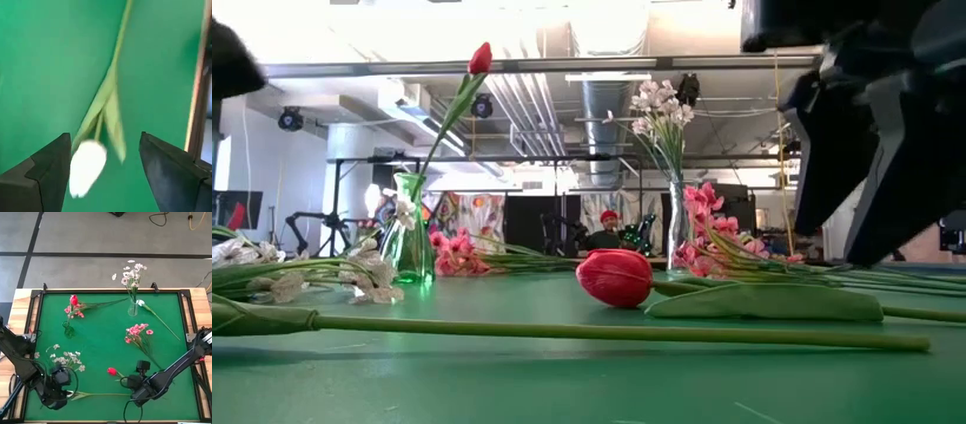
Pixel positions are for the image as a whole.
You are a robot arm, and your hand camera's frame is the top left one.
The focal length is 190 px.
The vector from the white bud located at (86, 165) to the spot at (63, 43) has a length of 13.0 cm.
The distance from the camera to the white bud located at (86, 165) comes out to 16.6 cm.
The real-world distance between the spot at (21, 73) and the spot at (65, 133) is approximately 11.4 cm.
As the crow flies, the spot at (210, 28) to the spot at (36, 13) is 24.0 cm.
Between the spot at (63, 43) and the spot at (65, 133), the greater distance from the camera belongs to the spot at (63, 43).
